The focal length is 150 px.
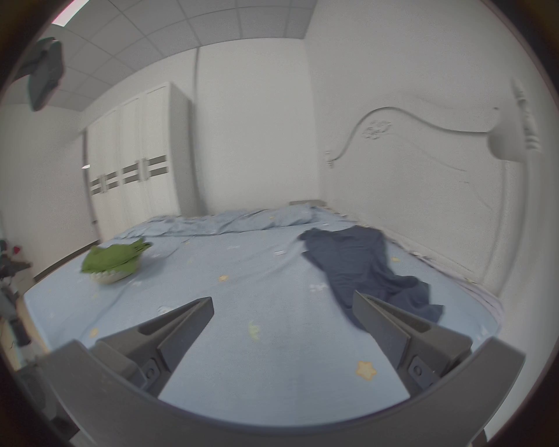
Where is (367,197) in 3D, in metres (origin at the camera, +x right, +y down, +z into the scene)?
(0.526, -0.159, 0.812)

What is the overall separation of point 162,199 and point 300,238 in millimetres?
1501

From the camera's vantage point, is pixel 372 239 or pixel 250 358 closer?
pixel 250 358

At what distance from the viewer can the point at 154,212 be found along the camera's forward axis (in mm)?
1374

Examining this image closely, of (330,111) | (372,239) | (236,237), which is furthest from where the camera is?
(330,111)

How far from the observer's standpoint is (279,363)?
200mm

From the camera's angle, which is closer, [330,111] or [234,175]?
[330,111]

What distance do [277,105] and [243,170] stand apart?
3.109 ft

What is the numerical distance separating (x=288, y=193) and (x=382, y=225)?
134.5 cm

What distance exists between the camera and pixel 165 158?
4.024 ft

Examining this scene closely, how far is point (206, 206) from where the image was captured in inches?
74.90

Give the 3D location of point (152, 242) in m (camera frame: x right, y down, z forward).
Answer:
(-0.799, 0.118, 0.781)

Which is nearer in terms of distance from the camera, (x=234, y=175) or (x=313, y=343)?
(x=313, y=343)

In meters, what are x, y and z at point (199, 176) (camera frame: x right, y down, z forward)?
(-1.033, -0.616, 1.780)

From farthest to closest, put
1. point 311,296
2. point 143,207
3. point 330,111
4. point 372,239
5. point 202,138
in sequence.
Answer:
point 202,138 → point 143,207 → point 330,111 → point 372,239 → point 311,296

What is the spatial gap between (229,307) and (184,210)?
4.953 feet

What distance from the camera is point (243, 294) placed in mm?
383

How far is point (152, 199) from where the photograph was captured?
1.33 m

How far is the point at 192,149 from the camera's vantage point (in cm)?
166.0

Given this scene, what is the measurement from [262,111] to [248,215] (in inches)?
58.04

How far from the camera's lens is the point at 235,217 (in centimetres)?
100.1

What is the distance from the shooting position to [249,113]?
1617mm

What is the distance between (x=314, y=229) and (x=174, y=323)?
0.81 m
